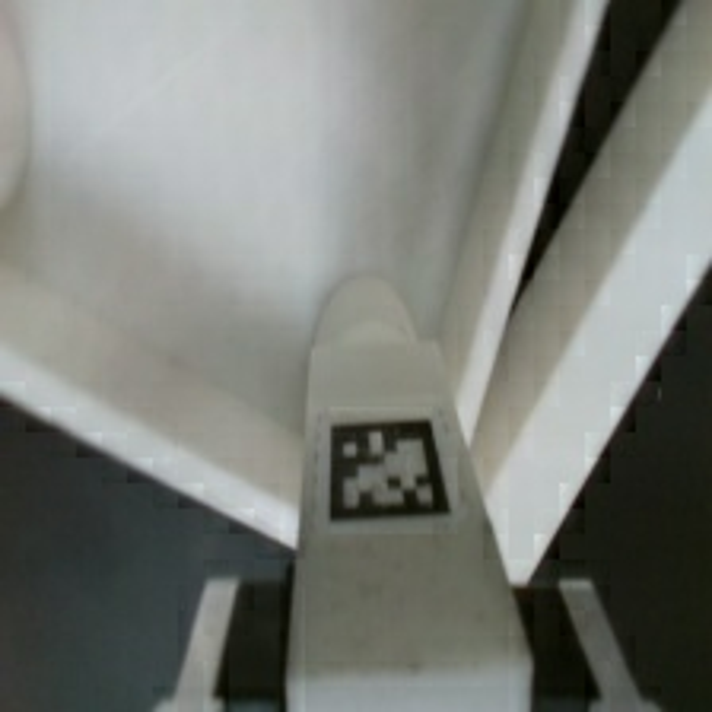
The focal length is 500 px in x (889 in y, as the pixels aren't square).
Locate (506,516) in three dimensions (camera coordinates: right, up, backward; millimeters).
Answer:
(41, -26, -142)

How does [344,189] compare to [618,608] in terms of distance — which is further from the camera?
[618,608]

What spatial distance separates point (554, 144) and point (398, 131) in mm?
43

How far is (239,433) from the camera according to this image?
144 mm

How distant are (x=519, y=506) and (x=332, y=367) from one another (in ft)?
0.23

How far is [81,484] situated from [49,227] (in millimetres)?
47

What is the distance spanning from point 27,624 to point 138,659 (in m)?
0.04

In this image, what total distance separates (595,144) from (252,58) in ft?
0.34

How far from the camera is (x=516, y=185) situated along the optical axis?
12.4 centimetres

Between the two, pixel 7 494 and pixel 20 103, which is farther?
pixel 7 494

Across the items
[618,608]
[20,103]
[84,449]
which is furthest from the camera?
[618,608]

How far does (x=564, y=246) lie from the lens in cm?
15.3

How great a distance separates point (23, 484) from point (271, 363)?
3.17 inches

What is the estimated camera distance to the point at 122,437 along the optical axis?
0.415 feet

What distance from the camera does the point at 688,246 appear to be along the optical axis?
0.13 meters

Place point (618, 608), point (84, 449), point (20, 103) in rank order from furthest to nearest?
point (618, 608), point (84, 449), point (20, 103)

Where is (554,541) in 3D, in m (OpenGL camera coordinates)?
(0.069, -0.038, -0.179)

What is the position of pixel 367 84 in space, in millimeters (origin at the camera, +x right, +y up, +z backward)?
(2, 42, -140)

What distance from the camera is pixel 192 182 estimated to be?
0.462ft

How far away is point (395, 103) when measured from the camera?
14.2cm

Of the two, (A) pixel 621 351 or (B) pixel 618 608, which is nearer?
(A) pixel 621 351

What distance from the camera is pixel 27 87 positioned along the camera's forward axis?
0.433ft

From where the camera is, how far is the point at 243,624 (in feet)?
0.24
